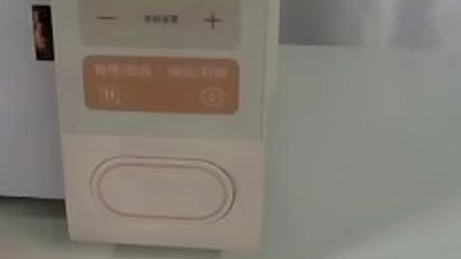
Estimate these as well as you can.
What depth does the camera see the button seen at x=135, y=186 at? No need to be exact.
Around 30 cm.

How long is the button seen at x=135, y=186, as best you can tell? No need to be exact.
Around 6 cm.

